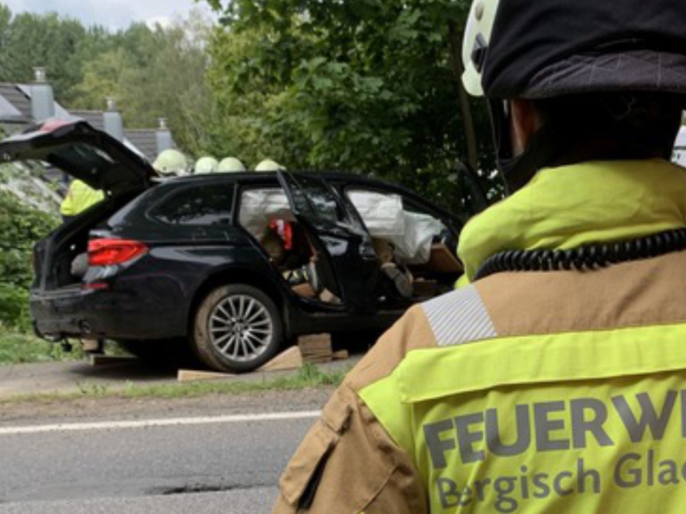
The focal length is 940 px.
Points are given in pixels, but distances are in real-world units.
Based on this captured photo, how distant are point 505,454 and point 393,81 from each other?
9172mm

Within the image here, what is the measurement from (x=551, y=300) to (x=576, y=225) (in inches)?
3.6

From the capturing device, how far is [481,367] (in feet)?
3.38

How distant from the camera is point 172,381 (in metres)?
7.81

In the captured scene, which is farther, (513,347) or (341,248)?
(341,248)

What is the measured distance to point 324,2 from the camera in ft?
30.1

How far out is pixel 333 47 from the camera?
9.68 meters

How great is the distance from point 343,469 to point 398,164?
945 cm

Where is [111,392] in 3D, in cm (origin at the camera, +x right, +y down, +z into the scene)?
(-179, 105, 730)

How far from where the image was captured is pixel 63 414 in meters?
6.67

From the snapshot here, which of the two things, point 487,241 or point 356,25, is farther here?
point 356,25

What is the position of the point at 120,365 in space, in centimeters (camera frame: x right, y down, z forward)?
(-206, 101, 875)

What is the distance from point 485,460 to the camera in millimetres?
1023

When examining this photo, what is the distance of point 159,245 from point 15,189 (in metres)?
8.54

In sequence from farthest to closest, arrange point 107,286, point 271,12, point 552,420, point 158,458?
point 271,12
point 107,286
point 158,458
point 552,420

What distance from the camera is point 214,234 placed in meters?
7.88

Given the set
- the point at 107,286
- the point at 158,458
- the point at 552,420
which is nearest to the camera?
the point at 552,420

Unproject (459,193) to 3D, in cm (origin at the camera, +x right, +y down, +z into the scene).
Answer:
(132, -72, 1063)

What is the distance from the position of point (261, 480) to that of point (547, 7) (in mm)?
4327

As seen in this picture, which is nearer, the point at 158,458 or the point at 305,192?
the point at 158,458

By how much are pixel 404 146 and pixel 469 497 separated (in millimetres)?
8939

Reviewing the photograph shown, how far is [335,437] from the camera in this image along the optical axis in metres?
1.01

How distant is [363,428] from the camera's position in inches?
39.6
